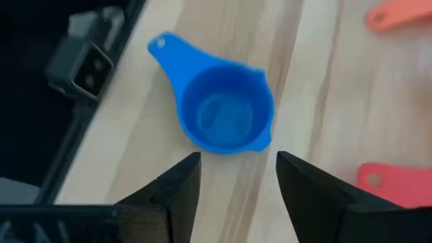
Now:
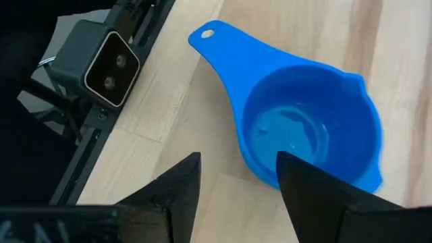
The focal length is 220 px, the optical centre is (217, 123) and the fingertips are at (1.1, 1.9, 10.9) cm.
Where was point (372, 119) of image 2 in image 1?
[268, 100]
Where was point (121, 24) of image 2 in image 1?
[98, 37]
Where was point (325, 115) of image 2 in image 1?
[247, 99]
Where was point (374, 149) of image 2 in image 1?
[268, 119]
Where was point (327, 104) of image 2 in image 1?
[247, 91]
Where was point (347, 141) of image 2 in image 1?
[259, 116]
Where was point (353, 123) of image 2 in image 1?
[261, 104]
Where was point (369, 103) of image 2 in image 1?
[267, 89]
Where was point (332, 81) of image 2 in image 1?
[245, 75]
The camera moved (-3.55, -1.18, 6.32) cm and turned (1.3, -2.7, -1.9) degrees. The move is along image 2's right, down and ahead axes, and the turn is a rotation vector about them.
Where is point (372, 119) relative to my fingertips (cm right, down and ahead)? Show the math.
Match in image 1: (268, 100)
Lens distortion: small
Without the rotation = (268, 100) rotated by (-1.3, 2.7, 1.9) degrees = (280, 107)
Disparity in x = 280 - 372 = -92 px
Pixels from centre = 280 - 217 = 63 px
Depth = (focal length × move right - pixels from centre × move ahead) / disparity = (220 × (-3.55) - 63 × 6.32) / (-92) = (-781 - 398.16) / (-92) = -1179.16 / (-92) = 12.8 cm
Right of the camera = (x - centre x) × depth / focal length = (372 - 217) × 12.8 / 220 = 9.0 cm
Down from the camera = (y - centre y) × depth / focal length = (119 - 123) × 12.8 / 220 = -0.2 cm
From the fingertips = (right, down, depth) - fingertips = (9.0, -0.2, 12.8) - (1.1, 1.9, 10.9) = (7.9, -2.1, 1.9) cm
Between the fingers? no
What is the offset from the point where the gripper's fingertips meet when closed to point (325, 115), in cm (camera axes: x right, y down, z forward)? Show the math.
Match in image 1: (247, 99)
Lens distortion: small
Without the rotation = (247, 99) rotated by (-1.3, 2.7, 1.9) degrees = (258, 105)
Disparity in x = 258 - 325 = -67 px
Pixels from centre = 258 - 217 = 41 px
Depth = (focal length × move right - pixels from centre × move ahead) / disparity = (220 × (-3.55) - 41 × 6.32) / (-67) = (-781 - 259.12) / (-67) = -1040.12 / (-67) = 15.5 cm
Right of the camera = (x - centre x) × depth / focal length = (325 - 217) × 15.5 / 220 = 7.6 cm
Down from the camera = (y - centre y) × depth / focal length = (115 - 123) × 15.5 / 220 = -0.6 cm
From the fingertips = (right, down, depth) - fingertips = (7.6, -0.6, 15.5) - (1.1, 1.9, 10.9) = (6.5, -2.5, 4.6) cm
Between the fingers? no
